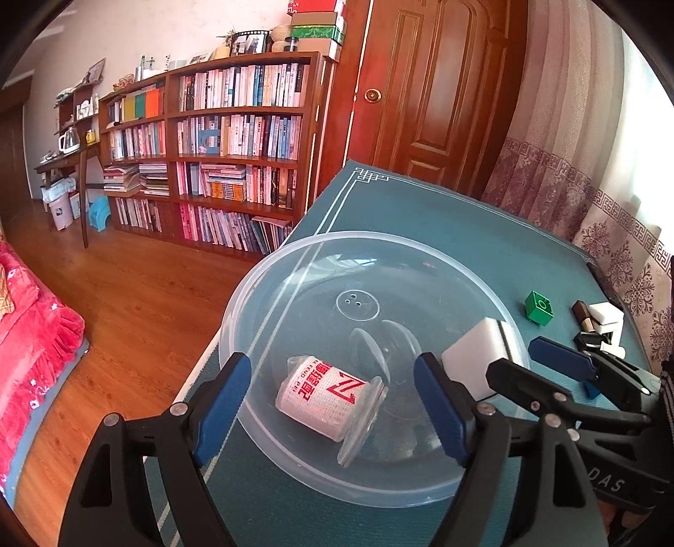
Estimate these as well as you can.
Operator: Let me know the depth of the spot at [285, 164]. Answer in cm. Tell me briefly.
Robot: 105.4 centimeters from the camera.
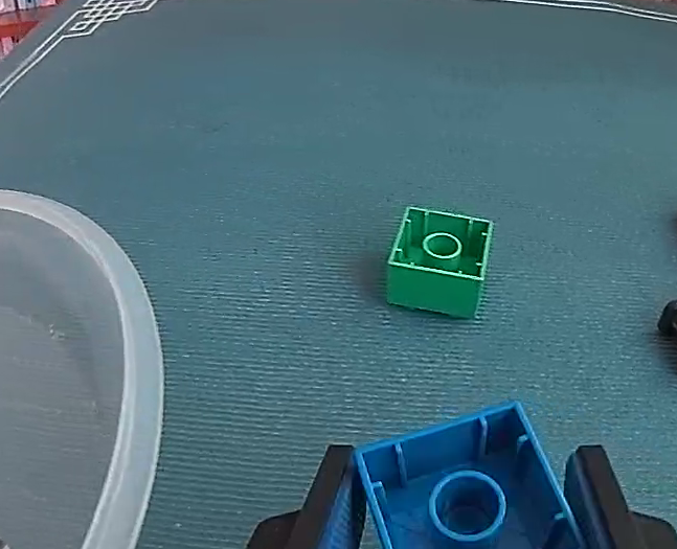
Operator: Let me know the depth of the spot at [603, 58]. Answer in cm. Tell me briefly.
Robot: 38.7 centimeters from the camera.
